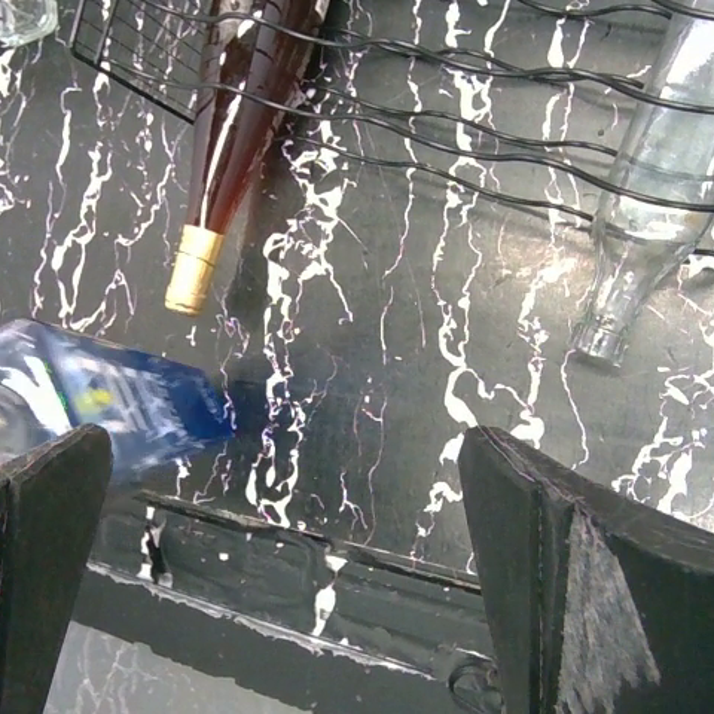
Q1. How deep is the wine bottle located at (255,60) relative to the fingertips, in the gripper's pointing direction in centimetres? A rough figure will do.
A1. 34

Q2. Do you need to move left to be aligned with the wine bottle located at (255,60)? Yes or no?
A2. yes

